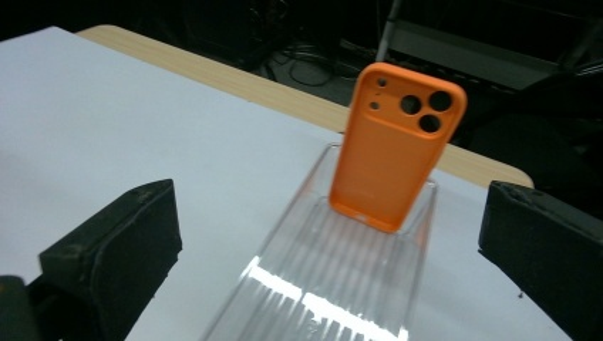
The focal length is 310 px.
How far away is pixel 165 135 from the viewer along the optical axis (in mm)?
374

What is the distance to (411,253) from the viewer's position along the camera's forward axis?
29.0cm

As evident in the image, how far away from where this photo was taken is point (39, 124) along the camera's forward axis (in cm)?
36.4

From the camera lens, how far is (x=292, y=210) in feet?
1.032

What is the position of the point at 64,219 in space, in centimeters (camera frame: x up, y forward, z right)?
(-4.6, 28.1, -21.7)

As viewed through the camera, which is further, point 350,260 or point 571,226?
point 350,260

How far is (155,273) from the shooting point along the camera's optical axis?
2.86 inches

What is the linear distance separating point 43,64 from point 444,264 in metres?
0.591

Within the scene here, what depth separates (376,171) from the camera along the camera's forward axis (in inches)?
10.62

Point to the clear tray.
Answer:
(334, 299)

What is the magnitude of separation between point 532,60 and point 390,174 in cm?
155.4

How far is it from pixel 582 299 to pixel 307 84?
68.09 inches

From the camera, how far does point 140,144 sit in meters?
0.359

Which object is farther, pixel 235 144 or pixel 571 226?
pixel 235 144

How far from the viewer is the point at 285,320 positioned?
0.239 m

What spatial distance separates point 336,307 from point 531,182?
13.44 inches

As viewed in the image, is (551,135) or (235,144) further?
(551,135)

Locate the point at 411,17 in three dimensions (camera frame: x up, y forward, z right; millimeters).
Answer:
(826, 1667, 602)
